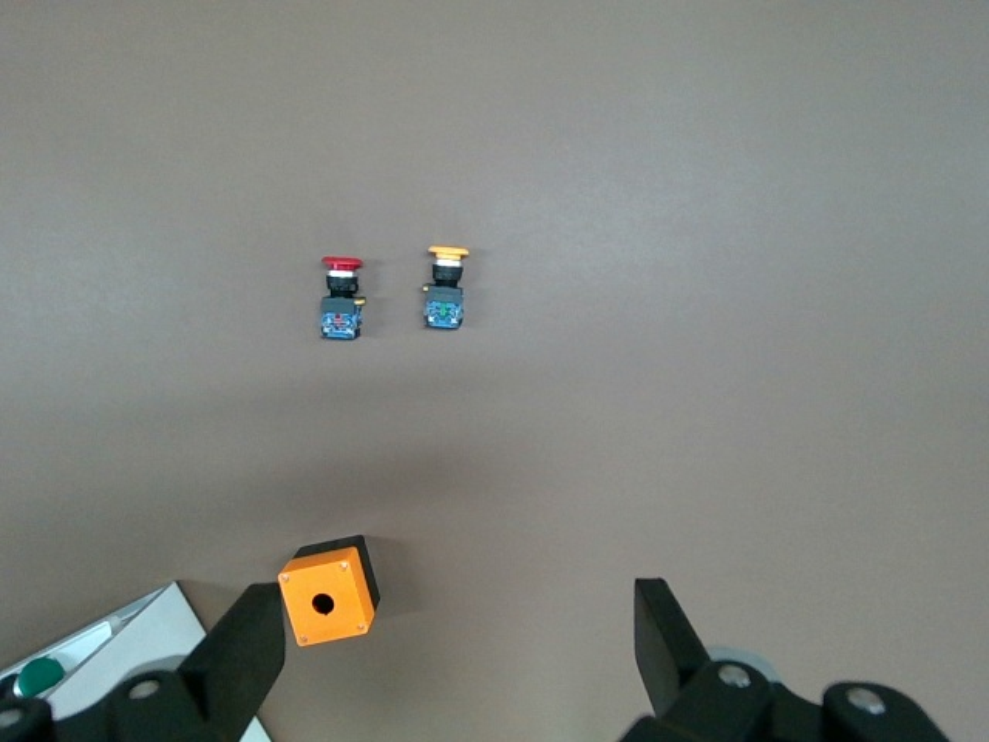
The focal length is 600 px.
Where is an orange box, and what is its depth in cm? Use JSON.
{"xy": [326, 591], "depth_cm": 57.1}
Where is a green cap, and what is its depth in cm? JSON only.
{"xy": [34, 674], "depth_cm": 53.4}
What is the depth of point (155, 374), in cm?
60.7
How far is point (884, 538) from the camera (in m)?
0.62
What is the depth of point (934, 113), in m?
0.56
